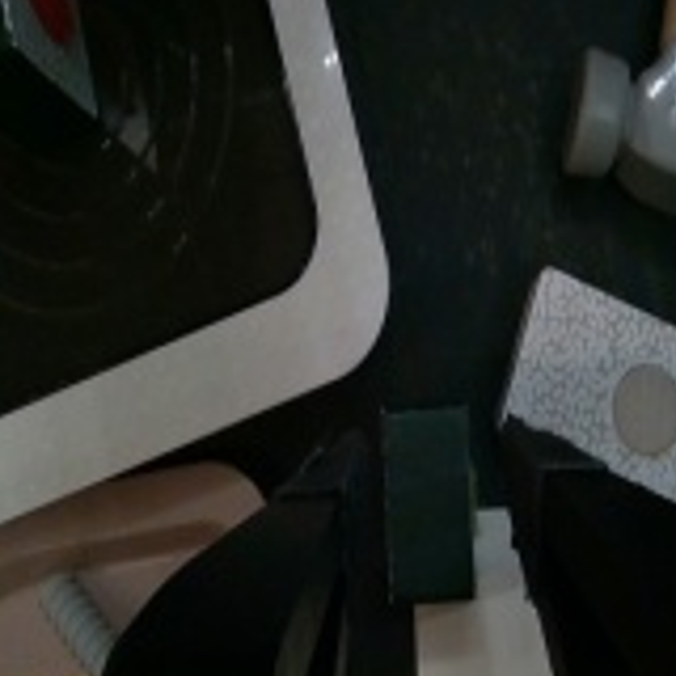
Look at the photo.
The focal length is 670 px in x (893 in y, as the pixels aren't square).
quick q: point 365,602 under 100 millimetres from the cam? No
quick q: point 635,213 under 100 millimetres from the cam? No
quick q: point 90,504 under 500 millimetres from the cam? Yes
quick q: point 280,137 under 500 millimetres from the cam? Yes
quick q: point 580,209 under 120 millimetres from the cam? No
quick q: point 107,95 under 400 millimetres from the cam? Yes
